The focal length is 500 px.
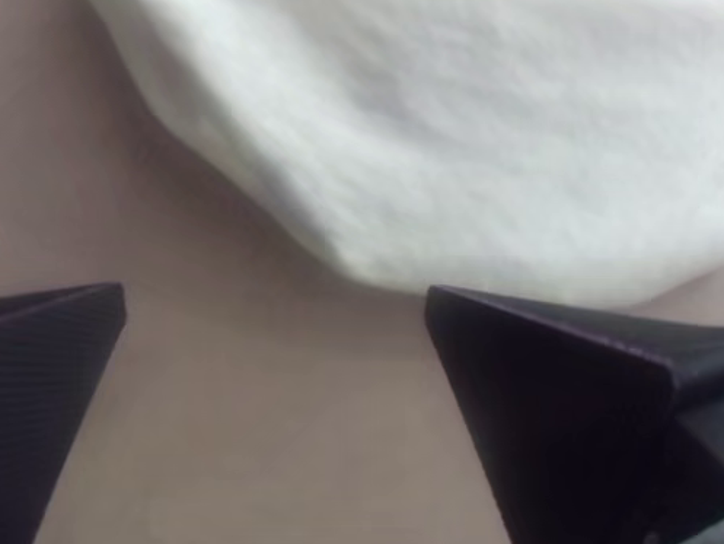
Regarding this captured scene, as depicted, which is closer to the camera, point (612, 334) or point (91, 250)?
point (612, 334)

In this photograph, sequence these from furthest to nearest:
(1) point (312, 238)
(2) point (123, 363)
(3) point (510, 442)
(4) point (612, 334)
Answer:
(2) point (123, 363), (1) point (312, 238), (3) point (510, 442), (4) point (612, 334)

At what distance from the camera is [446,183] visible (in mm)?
150

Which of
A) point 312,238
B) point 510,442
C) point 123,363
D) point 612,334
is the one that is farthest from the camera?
point 123,363

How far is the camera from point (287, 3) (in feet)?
0.372

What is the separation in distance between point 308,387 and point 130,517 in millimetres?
95

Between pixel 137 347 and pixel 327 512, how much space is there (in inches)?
3.64

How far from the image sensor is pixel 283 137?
12.4 cm

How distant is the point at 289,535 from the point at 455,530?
0.064 m

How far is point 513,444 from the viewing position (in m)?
0.083

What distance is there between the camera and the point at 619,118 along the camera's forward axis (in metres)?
0.161

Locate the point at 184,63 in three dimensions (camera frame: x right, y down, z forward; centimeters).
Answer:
(-4.2, -5.0, 10.8)

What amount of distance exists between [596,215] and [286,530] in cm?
16.0

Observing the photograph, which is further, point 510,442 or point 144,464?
point 144,464

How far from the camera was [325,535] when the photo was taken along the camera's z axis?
176 millimetres

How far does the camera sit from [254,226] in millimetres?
157

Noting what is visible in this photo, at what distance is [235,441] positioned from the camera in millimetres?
167

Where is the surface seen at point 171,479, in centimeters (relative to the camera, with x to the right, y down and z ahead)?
(-6.7, 8.1, 16.8)

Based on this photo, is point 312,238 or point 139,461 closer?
point 312,238

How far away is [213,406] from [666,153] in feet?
0.625

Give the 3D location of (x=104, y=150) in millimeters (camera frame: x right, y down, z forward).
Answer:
(-87, -39, 150)

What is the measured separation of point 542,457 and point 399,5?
11.3cm

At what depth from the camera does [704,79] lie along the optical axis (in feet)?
0.535
